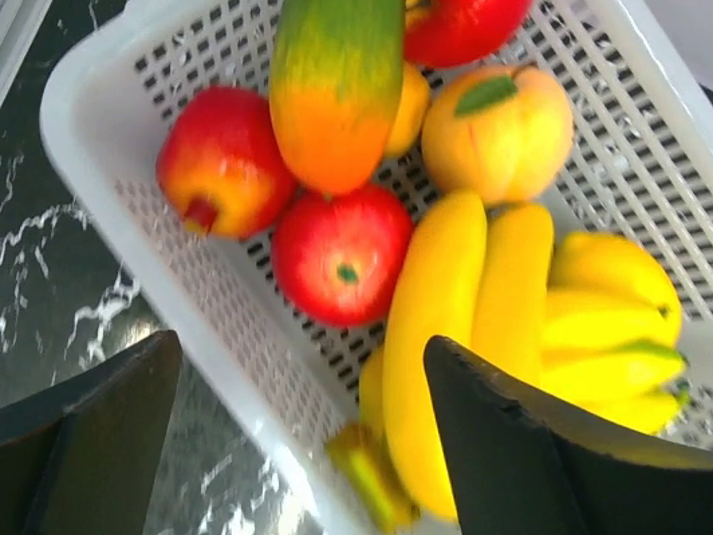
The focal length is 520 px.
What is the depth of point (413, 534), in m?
0.268
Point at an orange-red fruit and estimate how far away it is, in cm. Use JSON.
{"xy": [224, 177], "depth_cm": 24.6}
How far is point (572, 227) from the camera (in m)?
0.323
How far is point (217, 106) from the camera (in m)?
0.249
